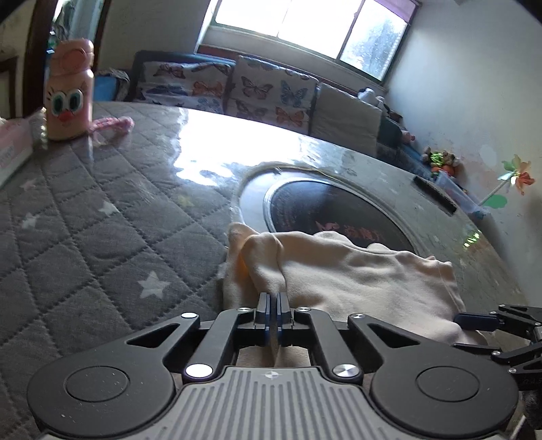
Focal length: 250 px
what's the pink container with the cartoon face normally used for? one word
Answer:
Drinking
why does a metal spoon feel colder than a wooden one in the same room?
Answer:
Metal conducts heat away from your hand faster than wood does.
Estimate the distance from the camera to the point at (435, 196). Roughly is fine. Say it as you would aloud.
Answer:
Twenty-four inches
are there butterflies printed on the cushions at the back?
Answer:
Yes, there are butterflies on them.
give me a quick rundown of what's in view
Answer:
A black gripper is over a crumpled cream cloth on a table with a grey quilted star-pattern cover, with butterfly-print cushions and a window behind.
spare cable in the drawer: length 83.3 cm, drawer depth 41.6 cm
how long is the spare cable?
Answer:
The spare cable is 83.3 cm long.
